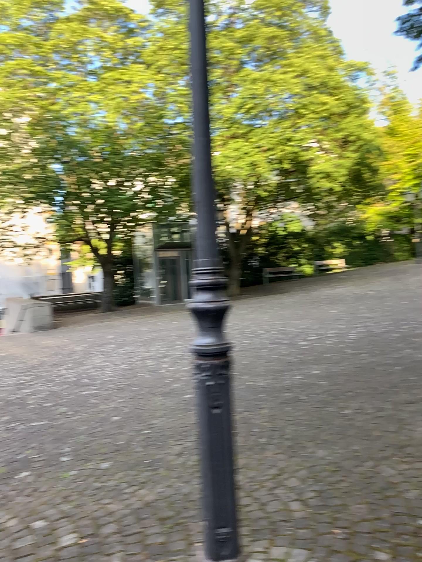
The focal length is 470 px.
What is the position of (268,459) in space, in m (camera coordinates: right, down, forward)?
(0.40, 1.26, 3.20)

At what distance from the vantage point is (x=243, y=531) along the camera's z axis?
2330 millimetres

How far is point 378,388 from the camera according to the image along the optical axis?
4371mm

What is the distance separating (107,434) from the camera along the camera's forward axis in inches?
157

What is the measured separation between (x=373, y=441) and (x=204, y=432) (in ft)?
4.39

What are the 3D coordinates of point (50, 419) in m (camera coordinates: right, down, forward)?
(-1.54, 1.40, 4.52)

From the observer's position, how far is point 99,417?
14.7 feet

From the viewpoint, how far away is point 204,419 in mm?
4234

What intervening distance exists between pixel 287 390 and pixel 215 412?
2.53 feet

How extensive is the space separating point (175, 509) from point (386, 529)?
1118 millimetres

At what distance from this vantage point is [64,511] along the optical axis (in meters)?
2.82

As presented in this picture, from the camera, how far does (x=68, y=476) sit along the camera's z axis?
10.8ft

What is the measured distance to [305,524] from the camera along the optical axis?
93.0 inches

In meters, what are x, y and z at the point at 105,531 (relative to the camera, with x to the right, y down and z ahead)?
(-0.57, 1.40, 2.55)

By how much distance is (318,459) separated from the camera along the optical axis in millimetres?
3125
